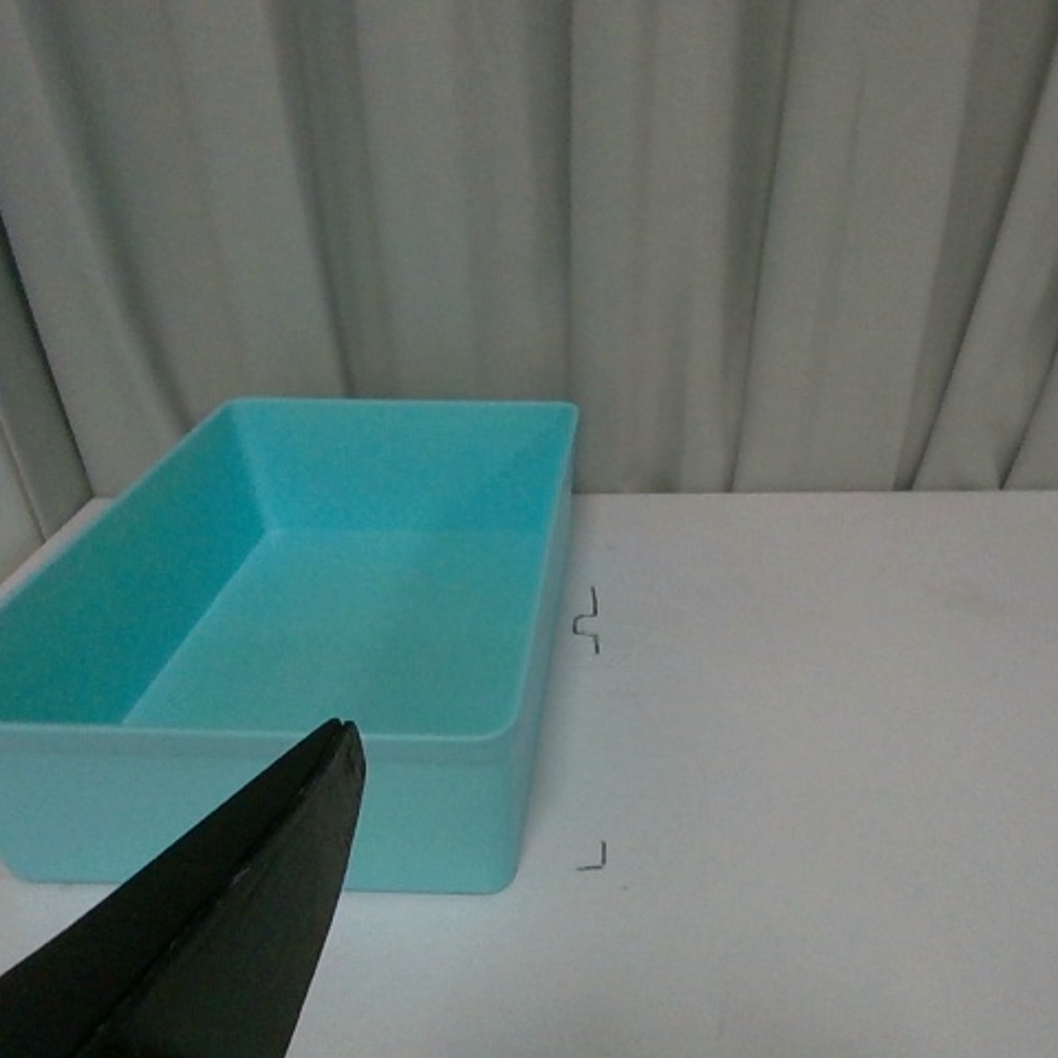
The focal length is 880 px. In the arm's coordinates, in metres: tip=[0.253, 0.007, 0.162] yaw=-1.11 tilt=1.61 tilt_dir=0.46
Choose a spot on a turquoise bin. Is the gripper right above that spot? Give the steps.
Turquoise bin: pixel (426, 629)
Spot straight below the gripper: below the image
Error right in the image ≈ -0.120 m
Error up in the image ≈ 0.365 m
Image right, in the arm's axes = (cos(yaw), sin(yaw)) = (cos(-1.11), sin(-1.11)) = (0.445, -0.896)
Image up, in the arm's axes = (-sin(yaw), cos(yaw)) = (0.896, 0.445)
Move = error right × image right + error up × image up = -0.120 × (0.445, -0.896) + 0.365 × (0.896, 0.445) = (0.274, 0.270) m
Goal = tip + move = (0.253, 0.007) + (0.274, 0.270) = (0.527, 0.277) m
Length of the move = √(0.274² + 0.270²) = 0.385 m
Lined up (within 0.02 m)? 0.385 ≥ 0.02, so no
